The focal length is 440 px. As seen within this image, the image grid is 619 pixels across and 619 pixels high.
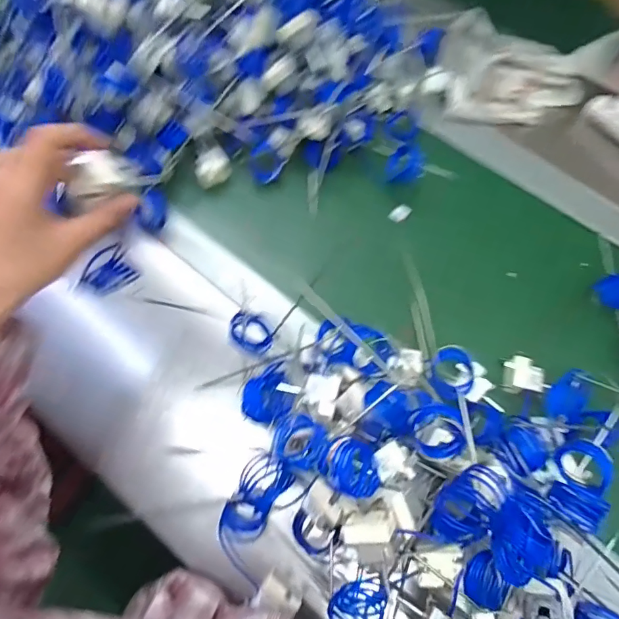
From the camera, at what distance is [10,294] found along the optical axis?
278mm

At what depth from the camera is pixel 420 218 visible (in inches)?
24.06

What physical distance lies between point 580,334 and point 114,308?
0.592m

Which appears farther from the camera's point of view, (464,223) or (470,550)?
(464,223)

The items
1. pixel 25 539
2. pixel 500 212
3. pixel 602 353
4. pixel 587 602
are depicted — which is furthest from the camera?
pixel 500 212

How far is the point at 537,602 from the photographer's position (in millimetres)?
338

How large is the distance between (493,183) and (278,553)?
0.515m

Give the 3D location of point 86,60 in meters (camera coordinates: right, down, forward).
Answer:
(-0.279, -0.312, 0.548)

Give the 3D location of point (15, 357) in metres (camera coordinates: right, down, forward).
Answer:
(-0.203, 0.033, 0.302)

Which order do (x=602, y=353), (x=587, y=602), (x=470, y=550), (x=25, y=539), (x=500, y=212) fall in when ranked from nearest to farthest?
(x=25, y=539), (x=470, y=550), (x=587, y=602), (x=602, y=353), (x=500, y=212)

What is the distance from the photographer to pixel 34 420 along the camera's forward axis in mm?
375

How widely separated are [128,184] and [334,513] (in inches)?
11.68

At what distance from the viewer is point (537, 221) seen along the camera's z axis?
0.571 metres

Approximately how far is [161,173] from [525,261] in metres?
0.485

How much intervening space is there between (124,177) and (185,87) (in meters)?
0.330

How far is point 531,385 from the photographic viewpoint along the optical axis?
18.35 inches

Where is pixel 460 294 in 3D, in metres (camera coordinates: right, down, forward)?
(0.210, -0.021, 0.610)

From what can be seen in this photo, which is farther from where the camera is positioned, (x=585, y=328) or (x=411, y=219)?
(x=411, y=219)

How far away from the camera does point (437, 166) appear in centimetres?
59.9

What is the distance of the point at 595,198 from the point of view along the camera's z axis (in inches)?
23.09

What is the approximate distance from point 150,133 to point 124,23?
0.132m

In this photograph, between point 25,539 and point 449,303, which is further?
point 449,303

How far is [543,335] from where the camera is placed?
22.22 inches
